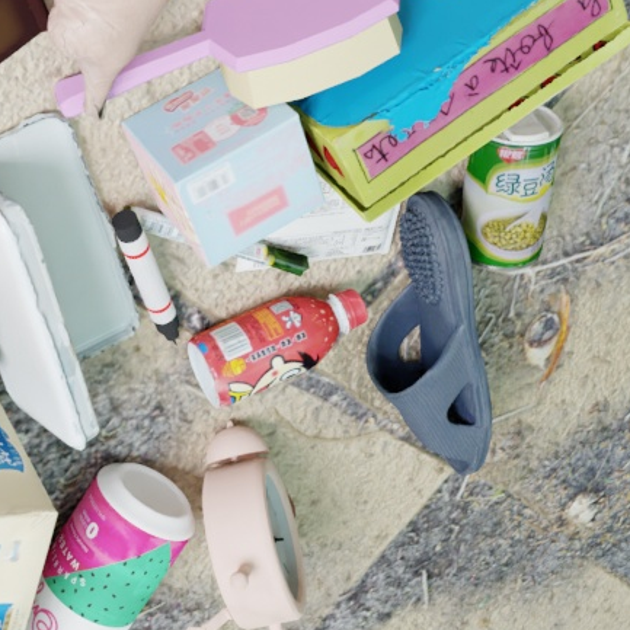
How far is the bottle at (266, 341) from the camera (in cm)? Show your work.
Opposite edges: (196, 377), (364, 300)
Real size across the view ≈ 14.2 cm
Apparent size = √((364 - 196)² + (377 - 300)²) = 185 px
Focal length ≈ 1340 px
Depth = focal length × real size / apparent size = 1340 × 14.2 / 185 = 102.9 cm
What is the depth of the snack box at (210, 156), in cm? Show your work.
Opposite edges: (185, 85), (269, 235)
Real size across the view ≈ 11.5 cm
Apparent size = √((269 - 185)² + (235 - 85)²) = 172 px
Depth = focal length × real size / apparent size = 1340 × 11.5 / 172 = 89.6 cm
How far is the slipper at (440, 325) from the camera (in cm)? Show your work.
Opposite edges: (421, 192), (460, 473)
Real size across the view ≈ 22.8 cm
Apparent size = √((460 - 421)² + (473 - 192)²) = 284 px
Depth = focal length × real size / apparent size = 1340 × 22.8 / 284 = 107.6 cm
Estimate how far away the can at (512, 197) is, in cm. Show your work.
Opposite edges: (541, 105), (511, 268)
Real size across the view ≈ 12.8 cm
Apparent size = √((541 - 511)² + (268 - 105)²) = 166 px
Depth = focal length × real size / apparent size = 1340 × 12.8 / 166 = 103.3 cm
